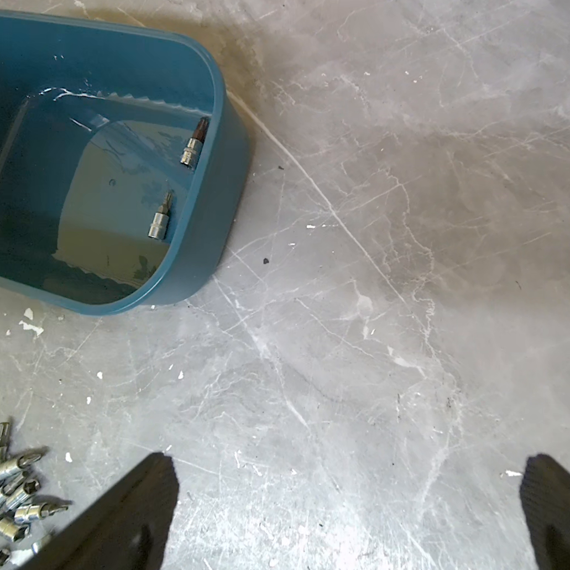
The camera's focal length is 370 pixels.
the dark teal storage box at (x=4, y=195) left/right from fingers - 285 mm to the left
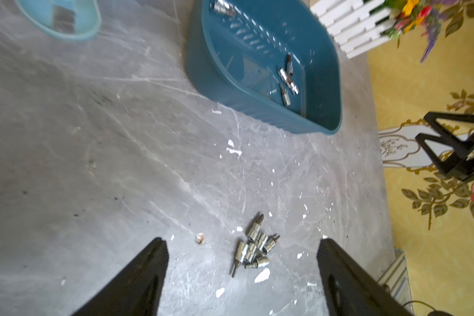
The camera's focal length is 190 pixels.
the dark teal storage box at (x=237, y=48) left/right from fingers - 3 mm to the left
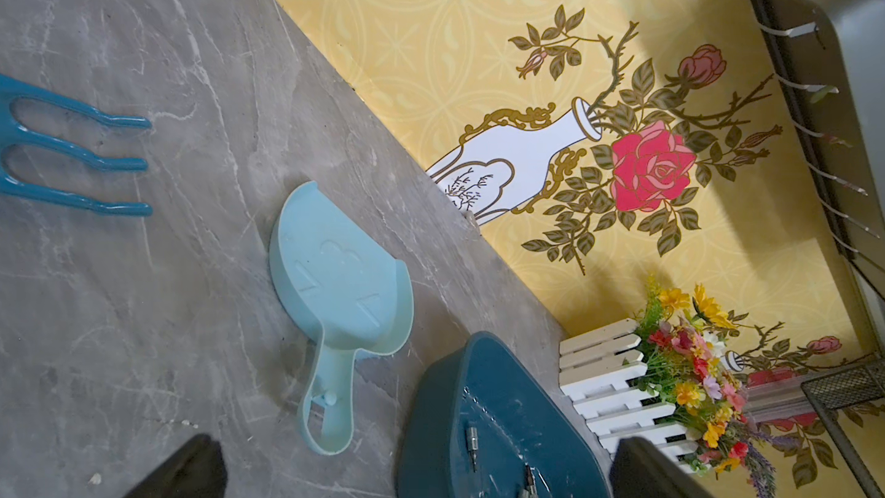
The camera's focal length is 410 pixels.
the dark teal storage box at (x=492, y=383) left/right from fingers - 80 mm to the right
